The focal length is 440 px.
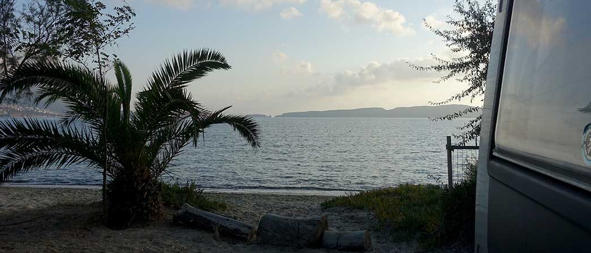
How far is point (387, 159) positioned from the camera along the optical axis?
3786 centimetres

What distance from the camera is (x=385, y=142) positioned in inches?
2462

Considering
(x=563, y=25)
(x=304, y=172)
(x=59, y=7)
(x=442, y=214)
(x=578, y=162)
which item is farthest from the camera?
(x=304, y=172)

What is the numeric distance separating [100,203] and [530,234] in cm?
1053

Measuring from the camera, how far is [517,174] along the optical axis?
147cm

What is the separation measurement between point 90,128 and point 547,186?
877cm

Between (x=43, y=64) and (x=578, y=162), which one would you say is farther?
(x=43, y=64)

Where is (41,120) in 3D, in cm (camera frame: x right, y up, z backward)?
(-462, 11, -807)

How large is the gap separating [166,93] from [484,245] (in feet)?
24.4

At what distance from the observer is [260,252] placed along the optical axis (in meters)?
7.44

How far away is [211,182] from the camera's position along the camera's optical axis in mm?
23128

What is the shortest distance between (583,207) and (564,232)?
0.13 metres

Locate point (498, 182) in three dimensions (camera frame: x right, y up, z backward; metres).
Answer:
(0.78, -0.22, -1.67)

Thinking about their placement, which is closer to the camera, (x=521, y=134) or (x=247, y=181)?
(x=521, y=134)

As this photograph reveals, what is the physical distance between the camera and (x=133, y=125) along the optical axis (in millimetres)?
8603

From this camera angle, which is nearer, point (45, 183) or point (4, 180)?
point (4, 180)

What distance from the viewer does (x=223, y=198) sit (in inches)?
527

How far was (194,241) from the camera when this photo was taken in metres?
7.91

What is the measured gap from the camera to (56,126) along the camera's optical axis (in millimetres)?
8262

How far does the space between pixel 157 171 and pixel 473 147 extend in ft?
20.8

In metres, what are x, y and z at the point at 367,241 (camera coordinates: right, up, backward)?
(1.24, -1.98, -7.50)

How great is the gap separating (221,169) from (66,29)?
69.0 feet

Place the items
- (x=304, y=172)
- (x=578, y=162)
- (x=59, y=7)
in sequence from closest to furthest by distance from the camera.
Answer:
(x=578, y=162)
(x=59, y=7)
(x=304, y=172)
